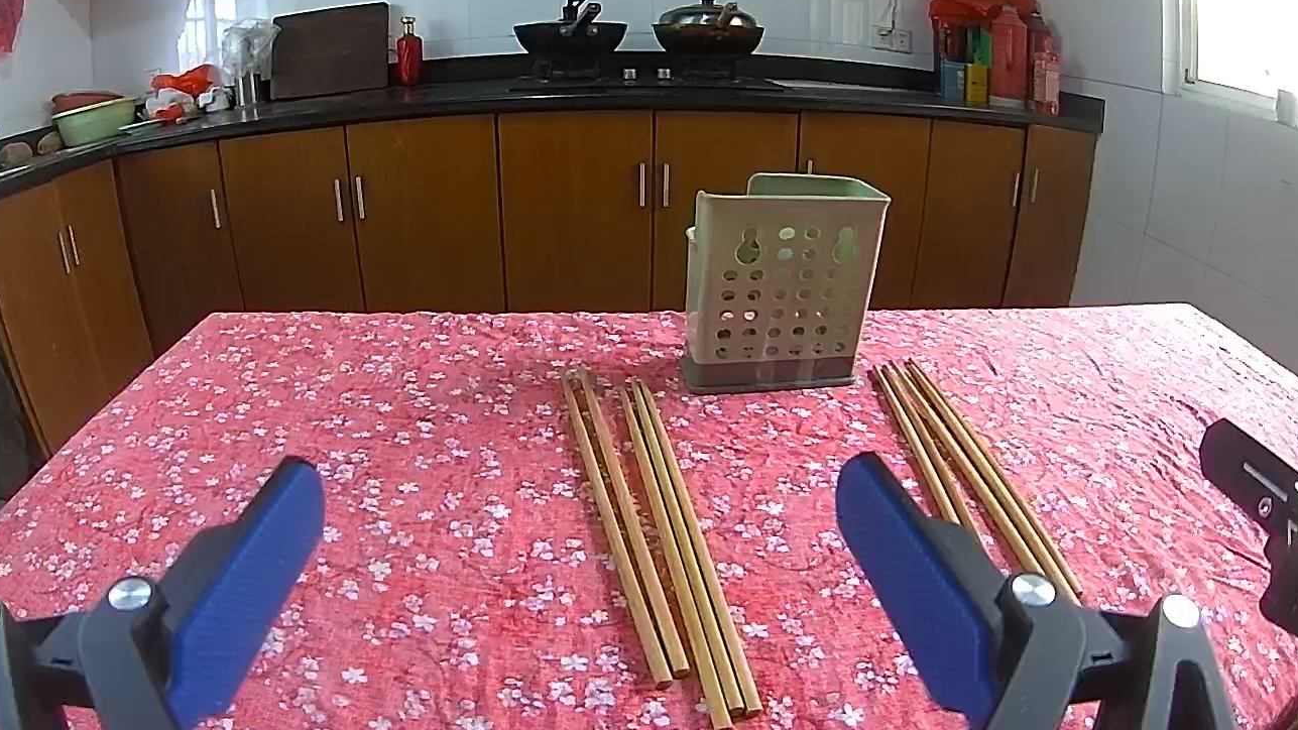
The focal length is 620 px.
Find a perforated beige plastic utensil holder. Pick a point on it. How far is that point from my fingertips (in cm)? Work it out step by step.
Where the fingertips would meet: at (581, 452), depth ≈ 13.1 cm
Perforated beige plastic utensil holder: at (784, 258), depth ≈ 39.4 cm
Forward = object depth - fingertip depth = 39.4 - 13.1 = 26.3 cm
Right of the fingertips ≈ 13.3 cm
Down from the fingertips ≈ -5.6 cm
Straight-line distance = √(forward² + right² + down²) = √(26.3² + 13.3² + (-5.6)²) = 30.0 cm
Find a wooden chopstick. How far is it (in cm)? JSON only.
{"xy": [593, 472], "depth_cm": 34.5}
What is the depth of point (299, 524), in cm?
9.7
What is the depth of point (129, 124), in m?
1.725
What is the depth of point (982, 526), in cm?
27.8
